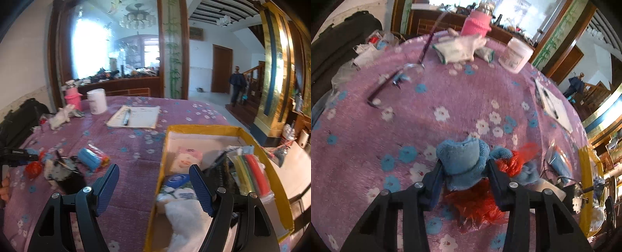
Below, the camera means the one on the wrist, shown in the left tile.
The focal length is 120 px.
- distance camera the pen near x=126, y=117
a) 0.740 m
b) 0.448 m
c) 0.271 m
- b)
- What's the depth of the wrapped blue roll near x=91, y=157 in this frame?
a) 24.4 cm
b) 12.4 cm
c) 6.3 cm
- a)
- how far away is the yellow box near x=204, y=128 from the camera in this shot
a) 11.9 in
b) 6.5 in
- a)
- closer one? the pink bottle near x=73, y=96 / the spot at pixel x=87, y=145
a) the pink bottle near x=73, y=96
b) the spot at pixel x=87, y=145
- b)
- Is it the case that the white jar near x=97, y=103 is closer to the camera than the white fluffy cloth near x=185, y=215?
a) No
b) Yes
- a)
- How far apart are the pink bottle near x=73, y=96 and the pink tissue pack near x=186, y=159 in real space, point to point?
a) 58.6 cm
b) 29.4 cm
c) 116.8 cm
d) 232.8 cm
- a)
